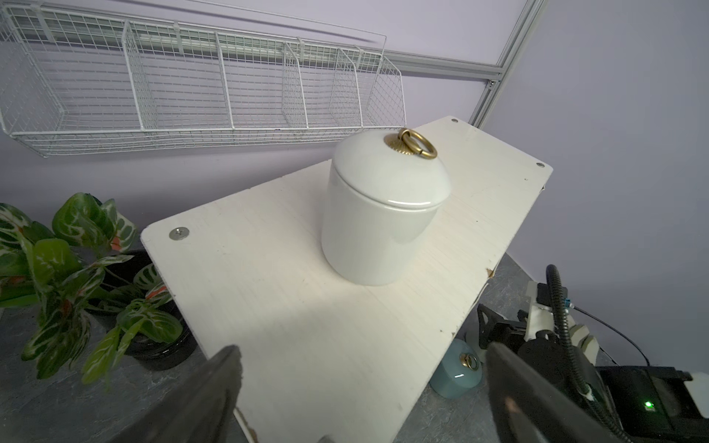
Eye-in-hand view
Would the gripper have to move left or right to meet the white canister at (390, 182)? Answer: That's right.
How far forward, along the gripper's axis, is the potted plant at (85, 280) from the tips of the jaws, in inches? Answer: It's 4.9 inches.
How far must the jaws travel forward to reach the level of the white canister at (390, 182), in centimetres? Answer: 6.2 centimetres.
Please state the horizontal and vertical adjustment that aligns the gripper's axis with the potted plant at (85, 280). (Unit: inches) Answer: It's 10.2 inches left and 2.7 inches down in the gripper's frame.
